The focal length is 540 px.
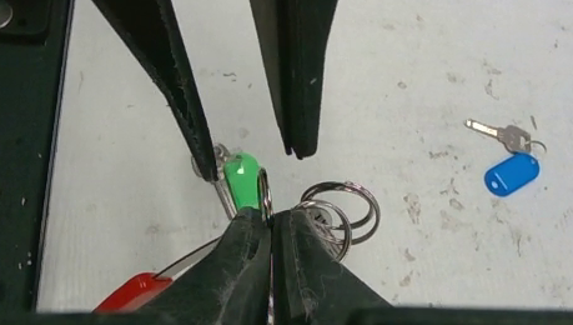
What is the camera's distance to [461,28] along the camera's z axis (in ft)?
1.498

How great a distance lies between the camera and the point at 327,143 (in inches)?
14.54

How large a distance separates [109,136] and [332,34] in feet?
0.617

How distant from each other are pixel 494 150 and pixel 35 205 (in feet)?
1.024

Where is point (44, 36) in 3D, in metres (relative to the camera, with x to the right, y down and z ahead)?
(-0.161, -0.083, 0.357)

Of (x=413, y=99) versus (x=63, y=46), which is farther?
(x=413, y=99)

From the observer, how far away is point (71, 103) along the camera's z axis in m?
0.341

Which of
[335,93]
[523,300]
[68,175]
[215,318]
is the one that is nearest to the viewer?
[215,318]

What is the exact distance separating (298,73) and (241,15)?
0.278 meters

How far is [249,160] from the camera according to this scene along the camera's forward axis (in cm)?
34.5

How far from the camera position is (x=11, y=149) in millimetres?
316

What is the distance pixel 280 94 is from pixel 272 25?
2.0 centimetres

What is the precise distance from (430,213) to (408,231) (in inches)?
0.87

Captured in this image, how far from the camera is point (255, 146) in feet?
1.165

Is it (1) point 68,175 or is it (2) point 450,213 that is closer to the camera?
(1) point 68,175

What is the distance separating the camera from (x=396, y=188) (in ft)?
1.195

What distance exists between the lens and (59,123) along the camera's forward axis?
0.334 m

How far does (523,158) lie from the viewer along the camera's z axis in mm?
397

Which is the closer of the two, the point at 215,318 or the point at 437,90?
the point at 215,318

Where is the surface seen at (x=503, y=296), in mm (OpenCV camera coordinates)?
(137, 85, 342)

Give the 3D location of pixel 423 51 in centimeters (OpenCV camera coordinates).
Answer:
(11.0, -8.8, 43.3)

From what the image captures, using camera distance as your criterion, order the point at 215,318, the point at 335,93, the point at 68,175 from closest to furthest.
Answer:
the point at 215,318 → the point at 68,175 → the point at 335,93

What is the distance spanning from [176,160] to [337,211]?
0.105 m
